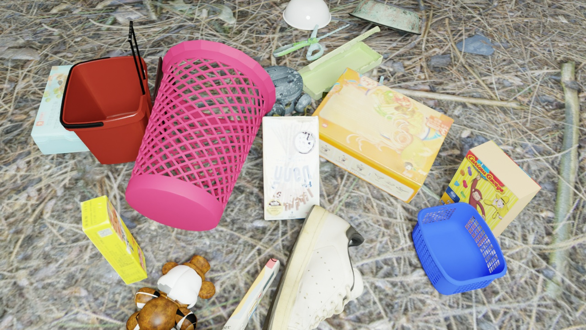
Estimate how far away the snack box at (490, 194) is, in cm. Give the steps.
Opposite edges: (495, 143), (441, 204)
Actual span ≈ 11.5 cm
Span in pixels = √((495 − 441)² + (204 − 143)²) = 81 px
Focal length ≈ 420 px
Depth = focal length × actual span / span in pixels = 420 × 11.5 / 81 = 59.6 cm
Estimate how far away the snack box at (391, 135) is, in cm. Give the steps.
Opposite edges: (318, 105), (433, 163)
Actual span ≈ 20.8 cm
Span in pixels = √((433 − 318)² + (163 − 105)²) = 129 px
Depth = focal length × actual span / span in pixels = 420 × 20.8 / 129 = 67.7 cm
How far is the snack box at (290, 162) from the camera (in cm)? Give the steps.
Opposite edges: (291, 116), (293, 219)
Actual span ≈ 15.1 cm
Span in pixels = √((293 − 291)² + (219 − 116)²) = 103 px
Depth = focal length × actual span / span in pixels = 420 × 15.1 / 103 = 61.6 cm
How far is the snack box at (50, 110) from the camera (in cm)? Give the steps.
Opposite edges: (52, 67), (69, 153)
Actual span ≈ 14.9 cm
Span in pixels = √((69 − 52)² + (153 − 67)²) = 88 px
Depth = focal length × actual span / span in pixels = 420 × 14.9 / 88 = 71.1 cm
